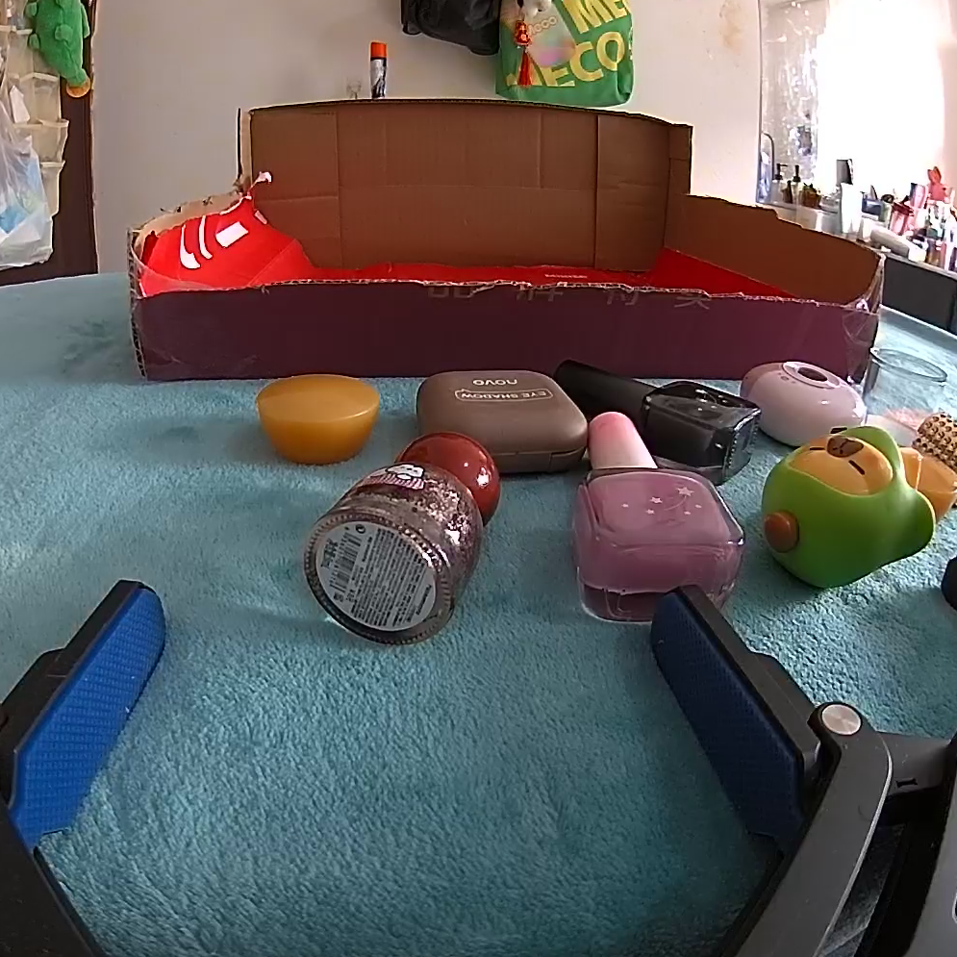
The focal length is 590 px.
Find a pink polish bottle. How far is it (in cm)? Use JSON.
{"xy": [652, 530], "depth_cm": 11.1}
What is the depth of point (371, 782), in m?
0.078
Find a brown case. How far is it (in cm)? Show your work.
Location: (530, 426)
Edge pixels: (419, 423), (586, 421)
Size in the image = sqrt((586 - 419)**2 + (423 - 421)**2) = 167 px
Real size ~ 4.9 cm
Distance from the camera = focal length * real size / size in the image = 590 * 4.9 / 167 = 17.3 cm
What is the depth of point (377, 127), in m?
0.424
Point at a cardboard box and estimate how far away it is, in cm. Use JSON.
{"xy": [460, 235], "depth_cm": 46.3}
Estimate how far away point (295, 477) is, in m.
0.165
